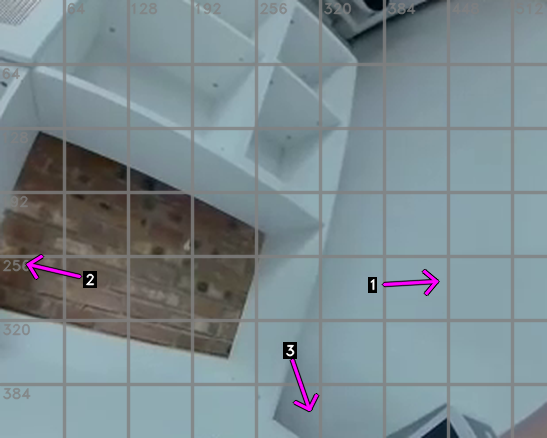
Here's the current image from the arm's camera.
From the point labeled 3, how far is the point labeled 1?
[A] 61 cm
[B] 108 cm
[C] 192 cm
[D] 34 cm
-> [A]
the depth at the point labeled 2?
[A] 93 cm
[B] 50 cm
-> [B]
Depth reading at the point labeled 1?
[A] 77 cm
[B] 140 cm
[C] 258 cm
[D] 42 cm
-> [A]
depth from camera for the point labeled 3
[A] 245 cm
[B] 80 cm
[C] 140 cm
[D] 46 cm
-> [B]
